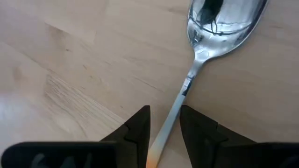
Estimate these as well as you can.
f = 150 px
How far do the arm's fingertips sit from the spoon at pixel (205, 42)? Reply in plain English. Distance from the fingertips to the spoon at pixel (205, 42): 5 centimetres.
